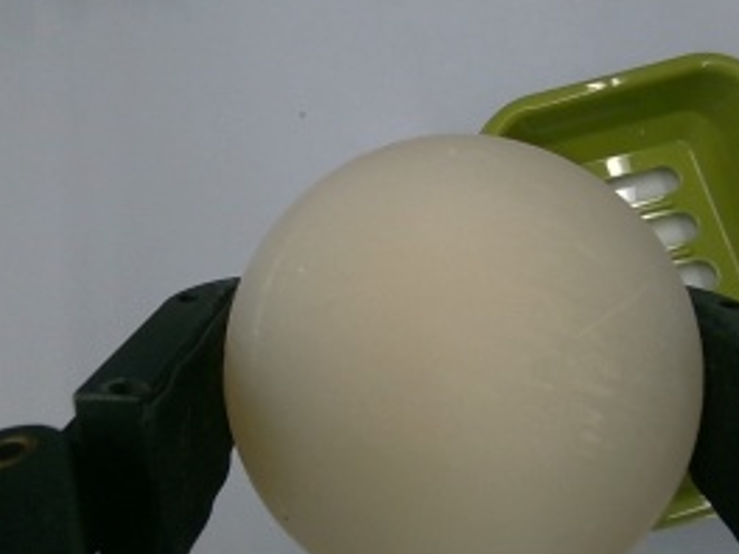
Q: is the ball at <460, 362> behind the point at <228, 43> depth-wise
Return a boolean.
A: false
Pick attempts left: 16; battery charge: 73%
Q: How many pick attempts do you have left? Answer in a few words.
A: 16 pick attempts
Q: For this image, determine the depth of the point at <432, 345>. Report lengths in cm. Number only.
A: 7.4
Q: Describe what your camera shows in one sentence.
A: A round, cream-coloured ball is between two dark gripper fingers, with a green slotted dish partly hidden behind it on a plain pale grey surface.
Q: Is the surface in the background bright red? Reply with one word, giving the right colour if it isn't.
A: Grey
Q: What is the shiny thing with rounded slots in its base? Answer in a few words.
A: A green soap dish
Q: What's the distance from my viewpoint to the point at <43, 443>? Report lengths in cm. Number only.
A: 6.7
